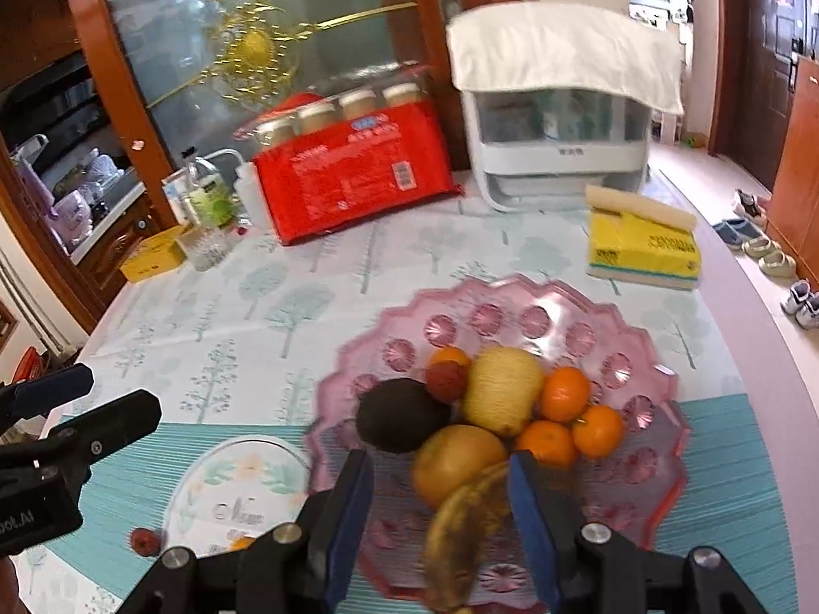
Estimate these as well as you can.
[request] The spotted banana seen at (461,550) and the pale pear-like fruit seen at (505,391): distance?
[A] 0.035 meters
[B] 0.066 meters
[C] 0.125 meters
[D] 0.237 meters
[reply] C
[request] The dark avocado seen at (398,413) and the yellow apple seen at (458,464): distance?
[A] 0.059 meters
[B] 0.184 meters
[C] 0.033 meters
[D] 0.104 meters
[reply] A
[request] Tell me if the dark avocado is wider than 0.04 meters.
[A] Yes
[B] No
[reply] A
[request] Which one is closer to the lens, the yellow apple or the spotted banana, in this image?
[A] the spotted banana
[B] the yellow apple
[reply] A
[request] Depth estimate for the dark avocado, please.
[A] 0.887 meters
[B] 1.603 meters
[C] 0.491 meters
[D] 0.271 meters
[reply] D
